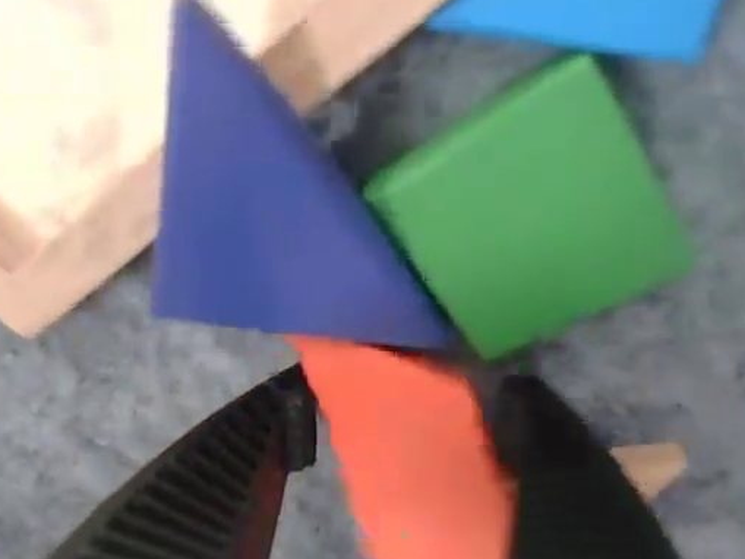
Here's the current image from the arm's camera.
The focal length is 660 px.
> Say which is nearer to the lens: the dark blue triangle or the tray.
the dark blue triangle
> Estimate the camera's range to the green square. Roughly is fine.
91 mm
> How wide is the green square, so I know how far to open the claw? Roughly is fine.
34 mm
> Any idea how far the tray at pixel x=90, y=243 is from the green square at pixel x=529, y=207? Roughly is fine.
65 mm
